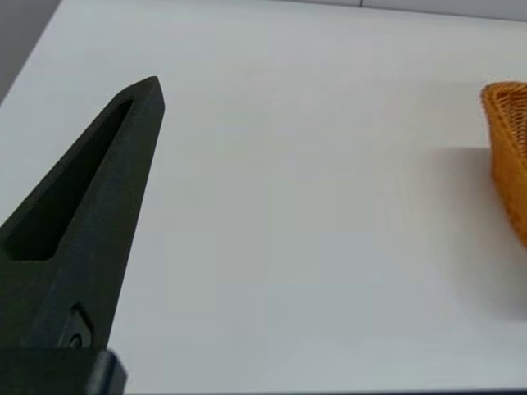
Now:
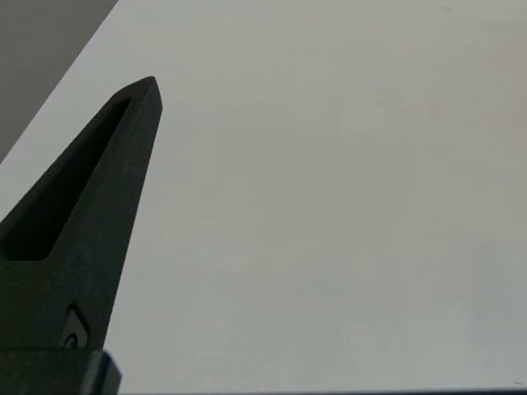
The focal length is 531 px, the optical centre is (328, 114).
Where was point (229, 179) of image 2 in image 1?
[141, 252]
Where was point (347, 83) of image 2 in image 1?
[250, 146]
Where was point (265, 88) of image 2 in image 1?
[173, 154]
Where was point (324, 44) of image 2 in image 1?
[229, 106]
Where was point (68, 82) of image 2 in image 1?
out of view
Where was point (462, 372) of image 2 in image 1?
out of view
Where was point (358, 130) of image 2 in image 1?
[259, 195]
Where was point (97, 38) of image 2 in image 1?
[6, 104]
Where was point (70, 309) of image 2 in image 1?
on the gripper
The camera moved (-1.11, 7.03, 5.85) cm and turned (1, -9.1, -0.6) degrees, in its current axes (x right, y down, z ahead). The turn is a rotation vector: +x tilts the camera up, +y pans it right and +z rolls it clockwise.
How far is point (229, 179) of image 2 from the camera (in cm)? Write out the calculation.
In image 1: (141, 252)
Lens distortion: small
Without the rotation = (141, 252) rotated by (-1, 9.1, 0.6) degrees = (229, 255)
Parallax in y = 255 - 179 = 76 px
Pixels from centre = 255 - 114 = 141 px
Depth = (focal length · move down - pixels from centre · move ahead) / parallax = (531 · 7.03 - 141 · 5.85) / 76 = (3732.93 - 824.85) / 76 = 2908.08 / 76 = 38.3 cm
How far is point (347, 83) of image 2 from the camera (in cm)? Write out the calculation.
In image 1: (250, 146)
Lens distortion: small
Without the rotation = (250, 146) rotated by (-1, 9.1, 0.6) degrees = (334, 155)
Parallax in y = 155 - 83 = 72 px
Pixels from centre = 155 - 114 = 41 px
Depth = (focal length · move down - pixels from centre · move ahead) / parallax = (531 · 7.03 - 41 · 5.85) / 72 = (3732.93 - 239.85) / 72 = 3493.08 / 72 = 48.5 cm
